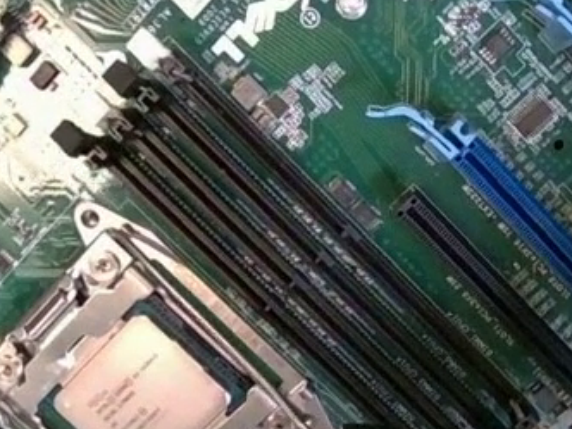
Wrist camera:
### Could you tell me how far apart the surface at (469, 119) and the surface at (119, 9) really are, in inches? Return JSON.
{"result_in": 3.8}

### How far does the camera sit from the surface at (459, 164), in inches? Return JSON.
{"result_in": 6.8}

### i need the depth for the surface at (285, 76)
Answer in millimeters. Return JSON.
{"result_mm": 185}

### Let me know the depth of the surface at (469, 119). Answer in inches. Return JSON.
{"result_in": 7.2}

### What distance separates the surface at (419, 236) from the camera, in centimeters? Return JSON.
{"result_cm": 18.5}

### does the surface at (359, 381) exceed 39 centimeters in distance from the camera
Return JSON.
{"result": false}

